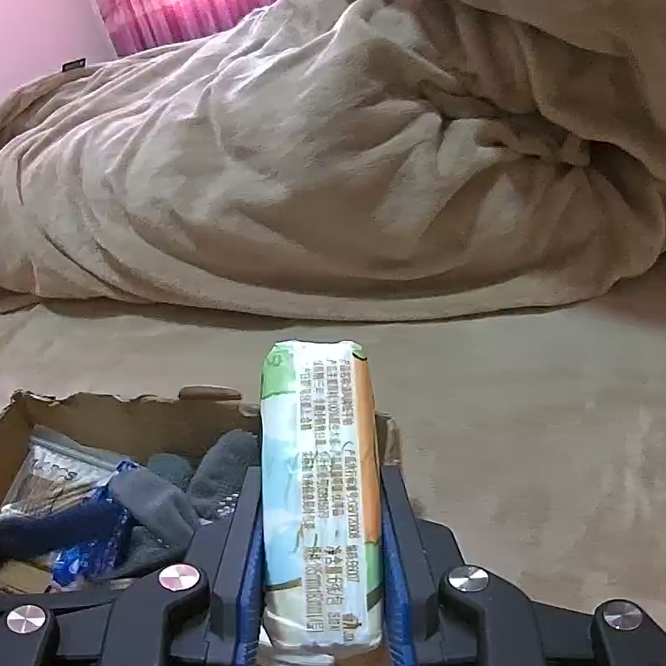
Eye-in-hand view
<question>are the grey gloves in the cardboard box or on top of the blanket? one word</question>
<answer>box</answer>
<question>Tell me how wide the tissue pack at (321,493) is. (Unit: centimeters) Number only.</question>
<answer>2.2</answer>
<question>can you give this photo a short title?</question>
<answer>gripper holding a small packet over a bed</answer>
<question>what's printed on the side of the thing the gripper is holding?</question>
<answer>lines of chinese text</answer>
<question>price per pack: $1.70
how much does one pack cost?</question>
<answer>one pack costs $1.70.</answer>
